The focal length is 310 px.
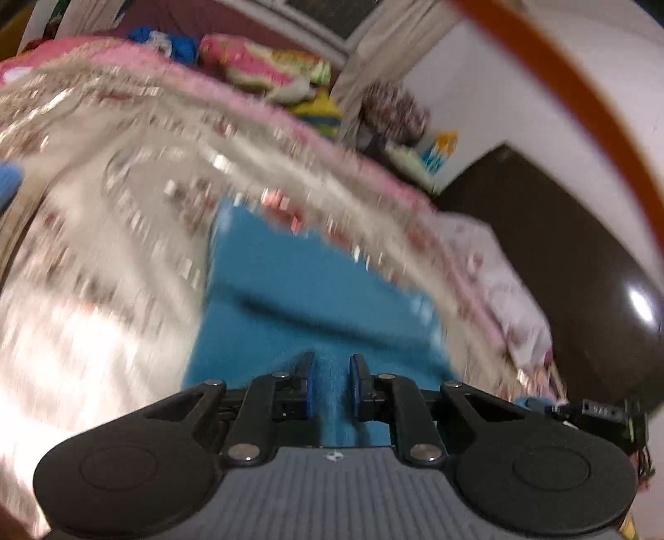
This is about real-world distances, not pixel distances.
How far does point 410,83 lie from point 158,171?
7.805 feet

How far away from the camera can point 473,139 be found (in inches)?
65.73

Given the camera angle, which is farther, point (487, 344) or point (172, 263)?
point (487, 344)

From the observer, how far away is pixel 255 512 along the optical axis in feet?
0.139

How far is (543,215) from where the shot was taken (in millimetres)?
1187

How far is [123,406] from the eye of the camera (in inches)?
6.81

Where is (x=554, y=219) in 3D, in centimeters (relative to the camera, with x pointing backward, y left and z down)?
(-114.2, -102.5, -32.3)

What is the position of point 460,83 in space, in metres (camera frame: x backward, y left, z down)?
(-1.814, -0.960, -1.553)

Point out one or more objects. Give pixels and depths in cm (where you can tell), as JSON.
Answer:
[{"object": "dark headboard", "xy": [560, 270], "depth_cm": 106.1}, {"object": "small blue fuzzy garment", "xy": [307, 291], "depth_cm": 35.4}, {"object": "pale flower-print bedspread", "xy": [104, 249], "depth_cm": 23.4}, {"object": "pink-edged blanket", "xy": [249, 100]}]

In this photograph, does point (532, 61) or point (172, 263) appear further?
point (532, 61)

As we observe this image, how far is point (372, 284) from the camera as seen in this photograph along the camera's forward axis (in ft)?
1.737

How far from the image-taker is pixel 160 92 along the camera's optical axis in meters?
0.547

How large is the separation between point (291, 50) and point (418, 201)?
1344 mm

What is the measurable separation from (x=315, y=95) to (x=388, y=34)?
77.8cm

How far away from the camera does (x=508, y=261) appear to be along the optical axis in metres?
1.258

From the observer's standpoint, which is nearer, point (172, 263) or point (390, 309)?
point (172, 263)

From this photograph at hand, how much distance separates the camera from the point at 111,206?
0.879 ft

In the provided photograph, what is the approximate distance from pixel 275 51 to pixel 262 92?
0.516 meters
